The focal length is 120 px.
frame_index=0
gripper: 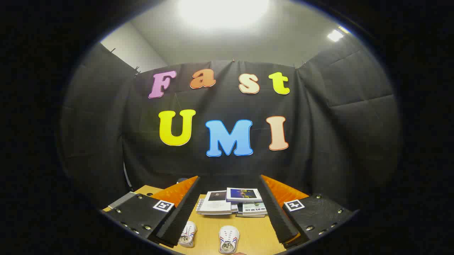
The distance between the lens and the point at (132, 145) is 87.5 cm.
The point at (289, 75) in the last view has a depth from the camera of 100.8 cm.
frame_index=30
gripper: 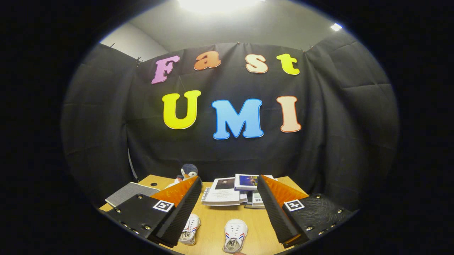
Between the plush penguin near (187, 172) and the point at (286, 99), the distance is 91.2 cm.
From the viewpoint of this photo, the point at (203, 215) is 42.3 cm away.
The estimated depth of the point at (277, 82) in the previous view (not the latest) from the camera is 98.9 cm.
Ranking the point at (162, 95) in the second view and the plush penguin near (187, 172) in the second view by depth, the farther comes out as the point at (162, 95) in the second view.
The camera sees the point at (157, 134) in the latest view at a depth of 87.7 cm.
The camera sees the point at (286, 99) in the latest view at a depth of 80.1 cm.
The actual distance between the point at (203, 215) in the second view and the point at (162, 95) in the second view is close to 108.3 cm.
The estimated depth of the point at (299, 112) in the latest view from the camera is 79.6 cm.
